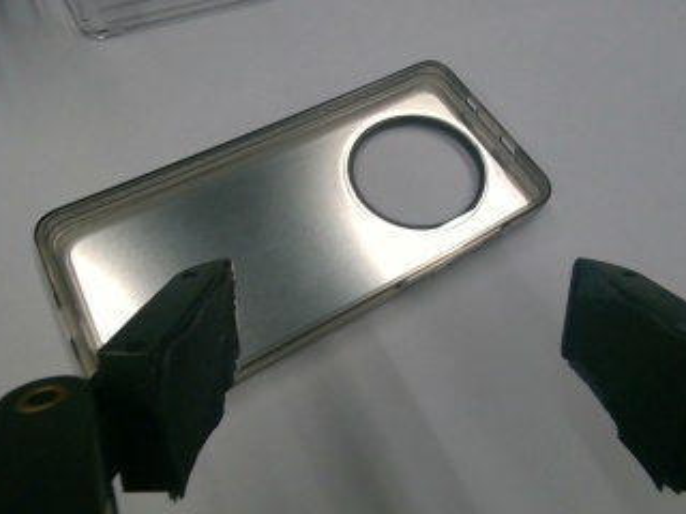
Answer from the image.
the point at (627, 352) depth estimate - 8 cm
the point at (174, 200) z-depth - 17 cm
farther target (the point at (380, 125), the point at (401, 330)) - the point at (380, 125)
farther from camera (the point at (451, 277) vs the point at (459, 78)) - the point at (459, 78)
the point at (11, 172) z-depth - 17 cm
